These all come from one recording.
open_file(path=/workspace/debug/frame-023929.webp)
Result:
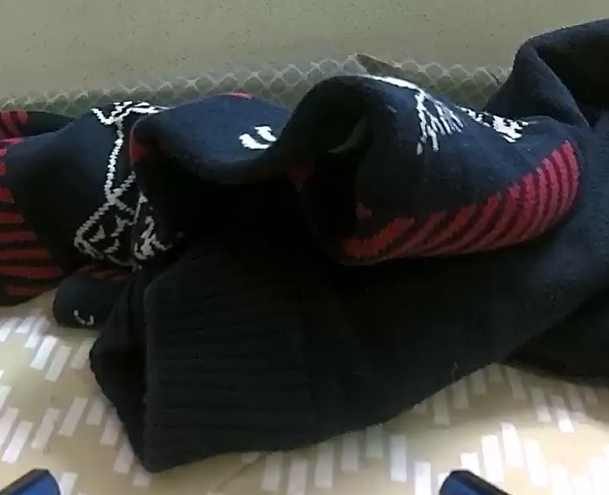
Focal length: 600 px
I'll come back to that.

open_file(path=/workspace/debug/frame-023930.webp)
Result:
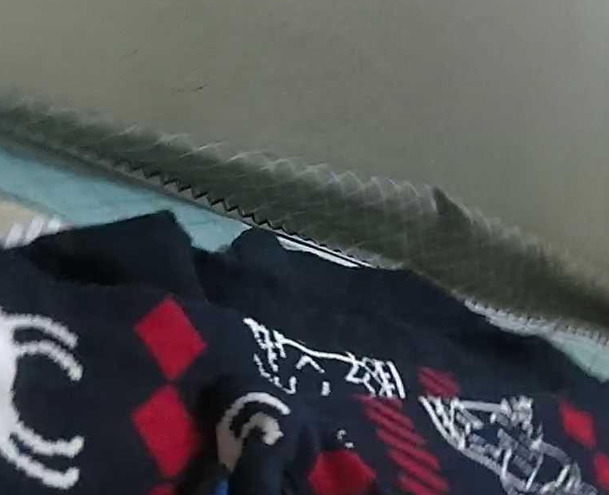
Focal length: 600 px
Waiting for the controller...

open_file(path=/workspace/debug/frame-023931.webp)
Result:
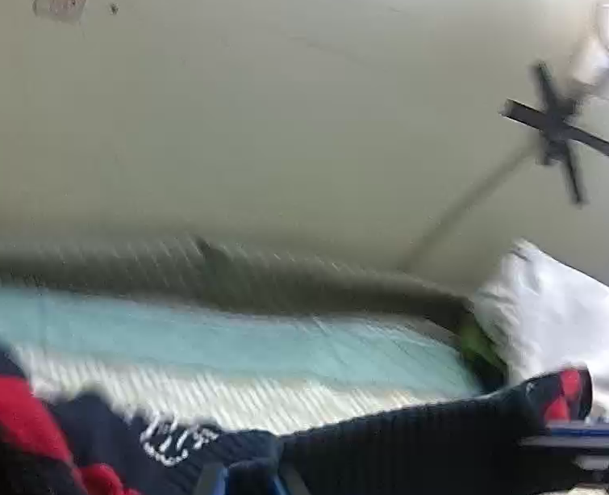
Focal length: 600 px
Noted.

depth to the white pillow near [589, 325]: 52.0cm.
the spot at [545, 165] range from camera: 64.0cm.
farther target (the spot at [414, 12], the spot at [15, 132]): The spot at [414, 12].
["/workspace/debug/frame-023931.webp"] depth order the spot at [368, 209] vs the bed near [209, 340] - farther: The spot at [368, 209].
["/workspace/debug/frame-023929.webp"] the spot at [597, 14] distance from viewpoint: 40.2cm.
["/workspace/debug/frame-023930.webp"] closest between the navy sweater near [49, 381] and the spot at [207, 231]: The navy sweater near [49, 381].
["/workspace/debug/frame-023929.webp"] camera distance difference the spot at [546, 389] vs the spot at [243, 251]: 4.5cm.
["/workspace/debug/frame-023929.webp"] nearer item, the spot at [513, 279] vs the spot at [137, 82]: The spot at [513, 279].
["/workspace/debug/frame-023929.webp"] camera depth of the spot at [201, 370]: 14.2cm.
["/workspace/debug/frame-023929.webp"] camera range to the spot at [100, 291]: 20.2cm.
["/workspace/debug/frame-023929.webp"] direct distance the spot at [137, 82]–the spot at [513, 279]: 34.1cm.
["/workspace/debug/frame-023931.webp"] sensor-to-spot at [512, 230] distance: 66.2cm.
